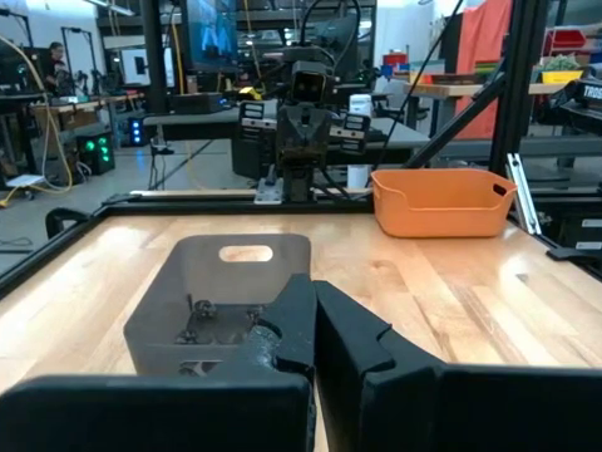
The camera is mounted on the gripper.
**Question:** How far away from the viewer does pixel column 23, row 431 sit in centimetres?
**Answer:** 3.5

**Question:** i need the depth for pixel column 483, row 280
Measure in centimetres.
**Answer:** 51.6

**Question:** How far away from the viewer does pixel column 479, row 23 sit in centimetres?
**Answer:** 334.0

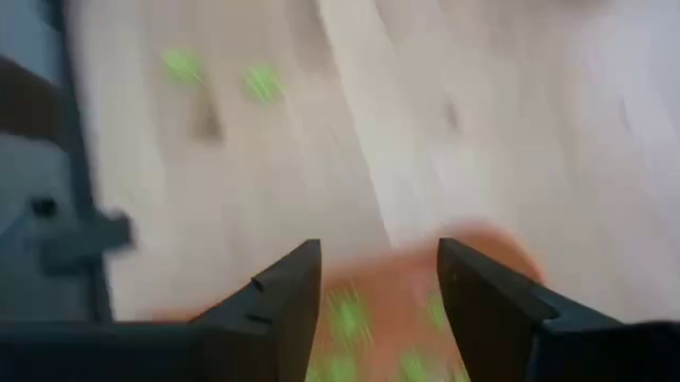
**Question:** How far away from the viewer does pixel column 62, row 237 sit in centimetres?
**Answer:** 25.4

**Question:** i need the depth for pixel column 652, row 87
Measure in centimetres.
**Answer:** 27.2

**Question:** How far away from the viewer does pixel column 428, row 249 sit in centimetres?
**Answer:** 25.0

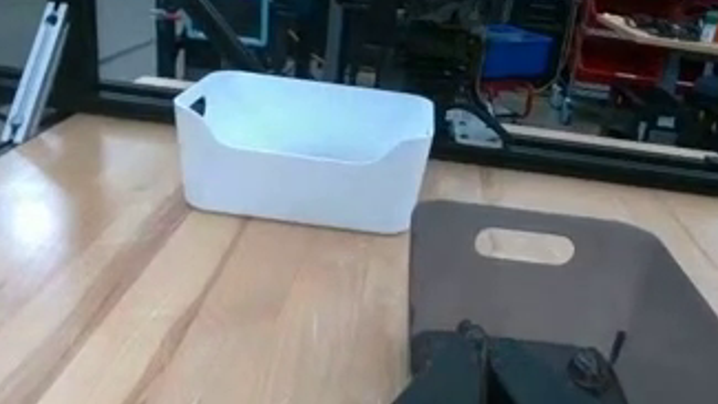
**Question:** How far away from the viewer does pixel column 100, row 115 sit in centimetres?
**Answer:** 70.0

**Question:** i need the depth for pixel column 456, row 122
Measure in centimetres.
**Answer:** 77.5

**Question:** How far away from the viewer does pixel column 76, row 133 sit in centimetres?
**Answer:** 64.0

